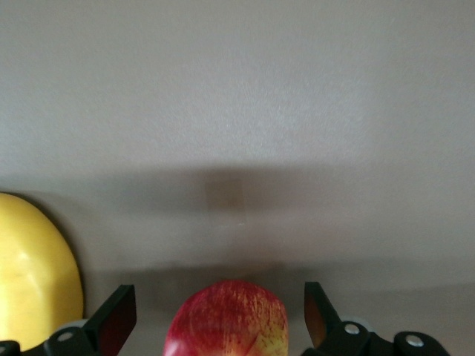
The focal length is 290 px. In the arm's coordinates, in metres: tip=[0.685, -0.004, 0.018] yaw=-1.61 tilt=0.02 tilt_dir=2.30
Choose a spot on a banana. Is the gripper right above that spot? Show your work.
Banana: at (33, 285)
Where the gripper would land: (222, 287)
Gap right in the image ≈ -0.107 m
Gap up in the image ≈ 0.004 m
Image right, in the arm's axes = (cos(yaw), sin(yaw)) = (cos(-1.61), sin(-1.61)) = (-0.039, -0.999)
Image up, in the arm's axes = (-sin(yaw), cos(yaw)) = (0.999, -0.039)
Move = gap right × image right + gap up × image up = -0.107 × (-0.039, -0.999) + 0.004 × (0.999, -0.039) = (0.008, 0.107) m
Goal = tip + move = (0.685, -0.004) + (0.008, 0.107) = (0.693, 0.103) m
Length of the move = √(0.008² + 0.107²) = 0.107 m
Lined up (within 0.02 m)? 0.107 ≥ 0.02, so no
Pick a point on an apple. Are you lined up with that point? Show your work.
Apple: at (226, 321)
Where the gripper would land: (222, 287)
Gap right in the image ≈ 0.004 m
Gap up in the image ≈ -0.009 m
Image right, in the arm's axes = (cos(yaw), sin(yaw)) = (cos(-1.61), sin(-1.61)) = (-0.039, -0.999)
Image up, in the arm's axes = (-sin(yaw), cos(yaw)) = (0.999, -0.039)
Move = gap right × image right + gap up × image up = 0.004 × (-0.039, -0.999) + (-0.009) × (0.999, -0.039) = (-0.009, -0.004) m
Goal = tip + move = (0.685, -0.004) + (-0.009, -0.004) = (0.676, -0.008) m
Length of the move = √((-0.009)² + (-0.004)²) = 0.010 m
Lined up (within 0.02 m)? 0.010 < 0.02, so yes
